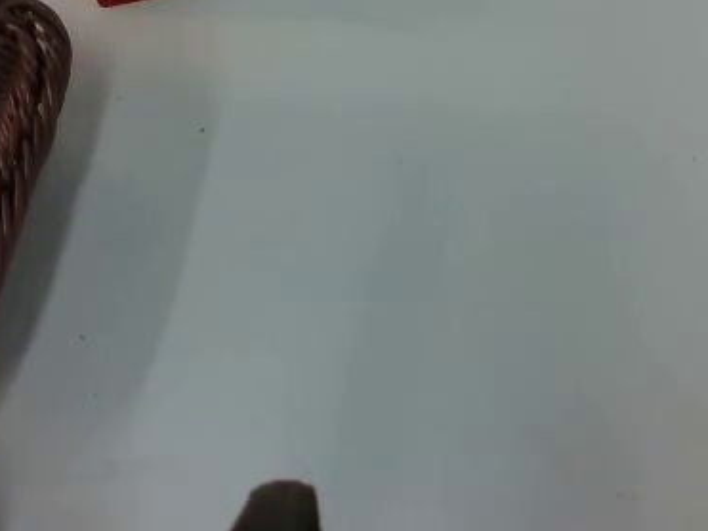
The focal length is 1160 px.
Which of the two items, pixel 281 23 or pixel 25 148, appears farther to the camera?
pixel 281 23

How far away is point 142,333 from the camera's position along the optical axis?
1.564 ft

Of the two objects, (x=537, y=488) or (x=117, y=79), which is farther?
(x=117, y=79)

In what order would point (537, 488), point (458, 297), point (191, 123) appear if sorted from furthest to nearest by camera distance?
point (191, 123), point (458, 297), point (537, 488)

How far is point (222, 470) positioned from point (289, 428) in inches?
1.18

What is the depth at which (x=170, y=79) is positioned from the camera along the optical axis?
529 mm

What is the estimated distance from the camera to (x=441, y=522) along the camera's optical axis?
0.436 metres

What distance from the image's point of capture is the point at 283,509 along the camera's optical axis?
10.9 cm

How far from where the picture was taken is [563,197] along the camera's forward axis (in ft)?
1.615

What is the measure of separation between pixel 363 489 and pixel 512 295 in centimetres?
10.0

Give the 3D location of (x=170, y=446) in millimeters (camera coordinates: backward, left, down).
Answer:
(-456, 71, 70)

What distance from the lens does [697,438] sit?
44.5 centimetres

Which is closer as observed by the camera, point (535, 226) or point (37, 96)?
point (37, 96)

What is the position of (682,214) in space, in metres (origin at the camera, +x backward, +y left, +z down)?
(-0.486, -0.137, -0.021)

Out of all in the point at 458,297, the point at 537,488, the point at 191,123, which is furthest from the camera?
the point at 191,123

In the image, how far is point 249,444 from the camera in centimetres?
45.4

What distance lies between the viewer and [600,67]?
20.45 inches

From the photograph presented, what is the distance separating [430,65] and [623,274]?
0.131 metres

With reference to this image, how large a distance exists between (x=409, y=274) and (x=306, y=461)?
3.49 inches

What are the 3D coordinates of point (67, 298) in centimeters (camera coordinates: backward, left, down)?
(-48.5, 11.9, 1.4)

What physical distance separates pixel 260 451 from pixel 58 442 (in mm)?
80

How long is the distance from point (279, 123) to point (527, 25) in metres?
0.123

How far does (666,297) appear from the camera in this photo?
0.470 metres
